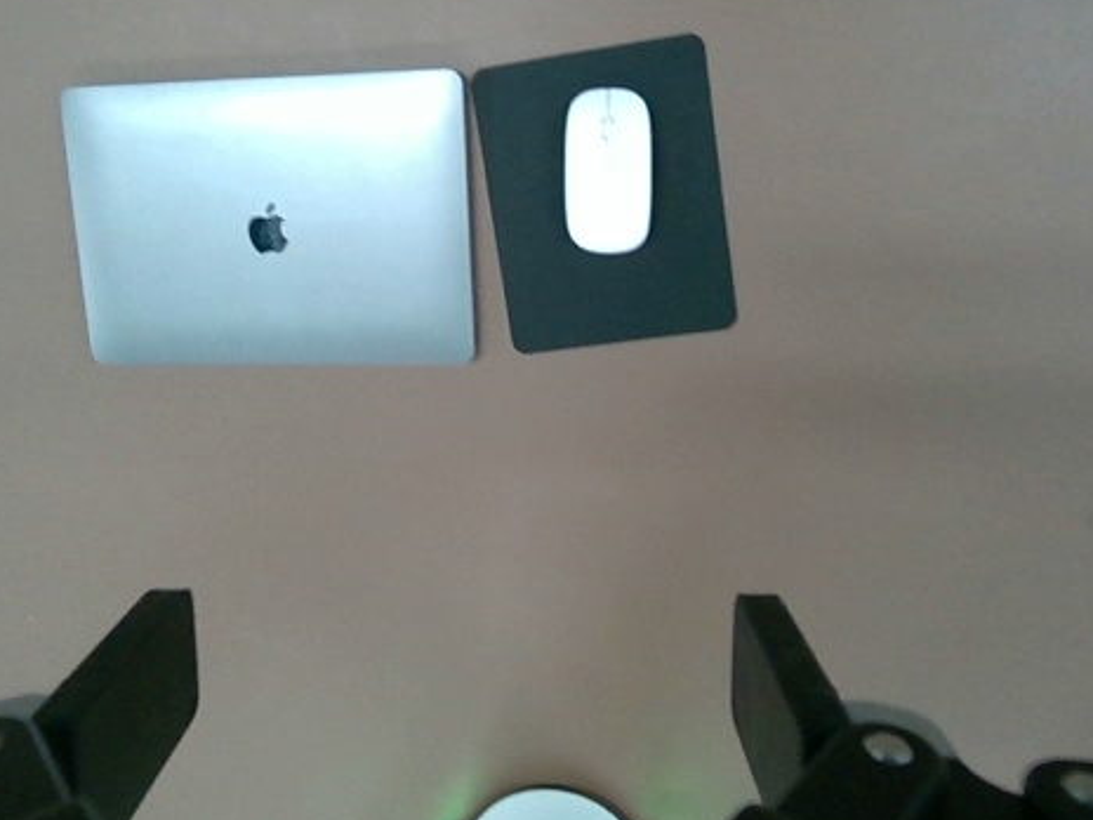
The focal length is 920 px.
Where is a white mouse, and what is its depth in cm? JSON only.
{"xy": [611, 156], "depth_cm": 62.9}
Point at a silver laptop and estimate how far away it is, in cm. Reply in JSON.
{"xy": [269, 220], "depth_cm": 67.3}
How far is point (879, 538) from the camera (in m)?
0.673
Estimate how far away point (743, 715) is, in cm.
14.1
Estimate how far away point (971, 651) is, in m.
0.681
